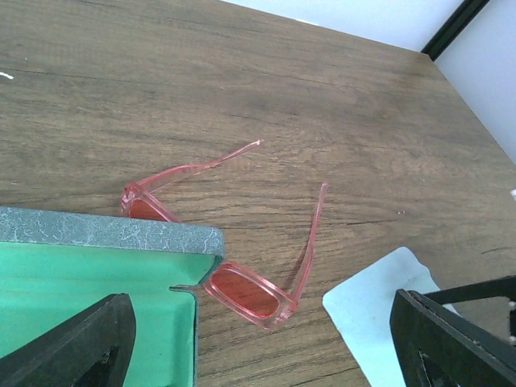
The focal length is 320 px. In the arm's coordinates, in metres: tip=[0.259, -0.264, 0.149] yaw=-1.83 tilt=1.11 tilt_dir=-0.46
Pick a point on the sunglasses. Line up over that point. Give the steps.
Sunglasses: pixel (243, 293)
Spot straight below the gripper: (184, 370)
Offset right in the picture: about 0.040 m
Offset up in the picture: about 0.057 m
Picture right, in the arm's axes = (cos(yaw), sin(yaw)) = (cos(-1.83), sin(-1.83)) = (-0.256, -0.967)
Picture up, in the arm's axes = (-sin(yaw), cos(yaw)) = (0.967, -0.256)
Move = offset right * picture right + offset up * picture up = 0.040 * (-0.256, -0.967) + 0.057 * (0.967, -0.256) = (0.045, -0.053) m
Target = tip + move = (0.259, -0.264) + (0.045, -0.053) = (0.304, -0.317) m
Distance to move = sqrt(0.045^2 + (-0.053)^2) = 0.070 m
Lined up already (within 0.02 m)? 0.070 >= 0.02, so no
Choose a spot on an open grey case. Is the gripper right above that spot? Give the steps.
Open grey case: pixel (97, 230)
Spot straight below the gripper: (184, 370)
Offset right in the picture: about -0.060 m
Offset up in the picture: about 0.046 m
Picture right, in the arm's axes = (cos(yaw), sin(yaw)) = (cos(-1.83), sin(-1.83)) = (-0.256, -0.967)
Picture up, in the arm's axes = (-sin(yaw), cos(yaw)) = (0.967, -0.256)
Move = offset right * picture right + offset up * picture up = -0.060 * (-0.256, -0.967) + 0.046 * (0.967, -0.256) = (0.060, 0.046) m
Target = tip + move = (0.259, -0.264) + (0.060, 0.046) = (0.319, -0.218) m
Distance to move = sqrt(0.060^2 + 0.046^2) = 0.076 m
Lined up (within 0.02 m)? 0.076 >= 0.02, so no
